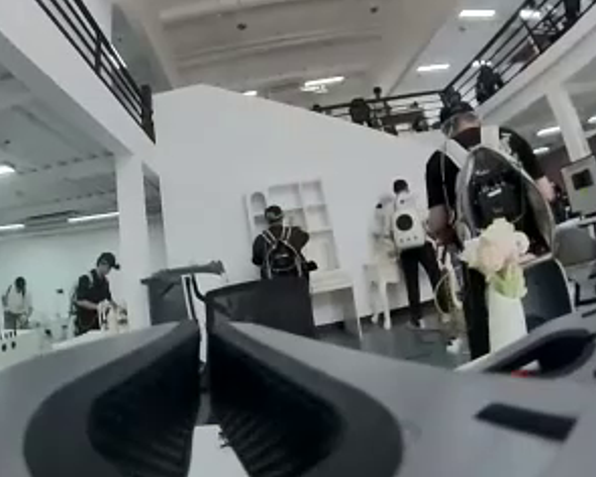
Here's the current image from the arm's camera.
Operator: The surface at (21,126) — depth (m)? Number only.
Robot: 2.07
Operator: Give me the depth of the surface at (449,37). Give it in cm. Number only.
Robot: 725
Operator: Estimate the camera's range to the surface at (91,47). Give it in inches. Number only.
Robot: 88
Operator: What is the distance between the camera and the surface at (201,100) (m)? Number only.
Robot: 4.08
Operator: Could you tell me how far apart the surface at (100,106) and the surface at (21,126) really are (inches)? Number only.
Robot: 40
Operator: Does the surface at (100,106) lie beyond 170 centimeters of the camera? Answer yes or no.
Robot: Yes
